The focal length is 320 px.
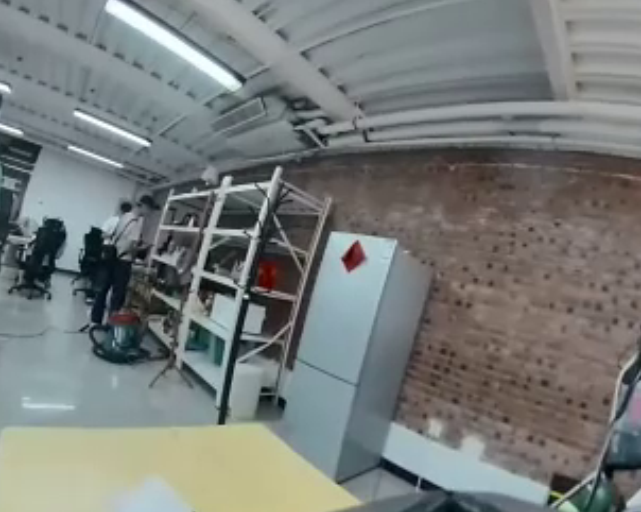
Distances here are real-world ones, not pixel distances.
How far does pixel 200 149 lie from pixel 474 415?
19.079ft

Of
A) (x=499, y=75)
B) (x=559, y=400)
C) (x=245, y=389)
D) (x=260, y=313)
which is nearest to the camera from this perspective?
(x=559, y=400)

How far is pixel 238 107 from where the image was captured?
3.52 meters

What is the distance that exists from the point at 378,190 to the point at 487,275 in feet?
4.30

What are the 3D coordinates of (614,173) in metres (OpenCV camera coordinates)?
(1.764, -0.657, 1.503)

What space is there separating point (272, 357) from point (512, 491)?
8.130 feet

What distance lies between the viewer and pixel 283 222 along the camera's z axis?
3.70 m

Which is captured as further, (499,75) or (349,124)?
(349,124)

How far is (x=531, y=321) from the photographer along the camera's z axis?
5.284 feet

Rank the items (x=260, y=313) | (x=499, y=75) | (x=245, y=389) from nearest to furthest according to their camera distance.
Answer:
(x=499, y=75) < (x=245, y=389) < (x=260, y=313)

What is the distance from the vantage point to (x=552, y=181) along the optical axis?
1.79 metres

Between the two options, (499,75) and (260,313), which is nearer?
(499,75)

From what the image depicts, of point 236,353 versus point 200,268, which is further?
point 200,268

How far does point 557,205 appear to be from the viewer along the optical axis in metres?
1.72

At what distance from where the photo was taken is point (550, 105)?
153.6cm

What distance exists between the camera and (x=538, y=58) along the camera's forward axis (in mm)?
1675

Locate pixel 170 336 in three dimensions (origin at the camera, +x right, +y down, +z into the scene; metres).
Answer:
(-1.754, 0.845, 3.754)

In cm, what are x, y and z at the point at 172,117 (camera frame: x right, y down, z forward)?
(-215.1, -197.4, 477.7)

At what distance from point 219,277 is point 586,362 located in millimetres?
2937

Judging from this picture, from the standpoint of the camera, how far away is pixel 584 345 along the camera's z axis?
1.34 m

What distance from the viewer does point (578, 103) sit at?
1.41 m

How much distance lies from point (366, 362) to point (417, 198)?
4.691 ft

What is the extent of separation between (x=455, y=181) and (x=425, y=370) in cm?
145.1
